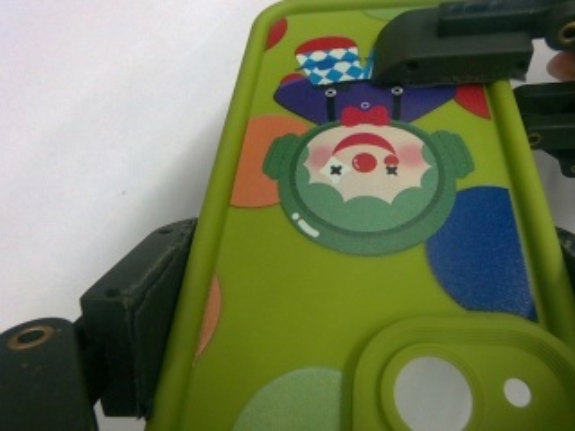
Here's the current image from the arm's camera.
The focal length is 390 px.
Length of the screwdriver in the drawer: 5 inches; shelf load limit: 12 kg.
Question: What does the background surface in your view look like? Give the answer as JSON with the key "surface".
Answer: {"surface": "plain white"}

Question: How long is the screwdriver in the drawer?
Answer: 5 inches

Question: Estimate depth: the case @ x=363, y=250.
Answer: approximately 2.9 inches

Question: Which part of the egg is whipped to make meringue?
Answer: The egg white

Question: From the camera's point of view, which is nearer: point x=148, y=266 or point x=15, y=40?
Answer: point x=148, y=266

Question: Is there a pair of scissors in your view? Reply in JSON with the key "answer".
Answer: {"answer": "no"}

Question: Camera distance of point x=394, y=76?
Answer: approximately 3.7 inches

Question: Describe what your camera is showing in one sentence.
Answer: A green phone case with an upside-down cartoon clown and colourful dots on it is seen up close, with dark gripper fingers around it.

